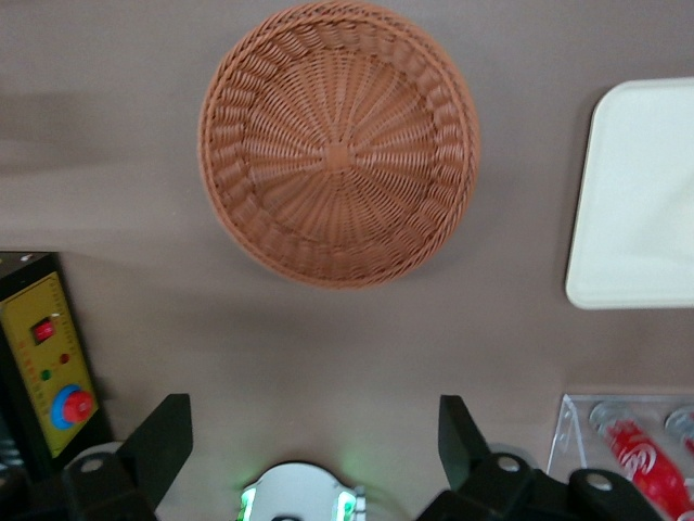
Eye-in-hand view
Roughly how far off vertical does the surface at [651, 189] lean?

90 deg.

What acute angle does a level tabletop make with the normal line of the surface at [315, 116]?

88 deg.

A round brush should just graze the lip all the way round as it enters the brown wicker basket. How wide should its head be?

27.3 cm.

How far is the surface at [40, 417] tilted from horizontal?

81 deg.

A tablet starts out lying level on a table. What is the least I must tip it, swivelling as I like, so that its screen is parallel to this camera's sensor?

22 deg.

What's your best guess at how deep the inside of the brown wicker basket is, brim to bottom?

4.7 cm.

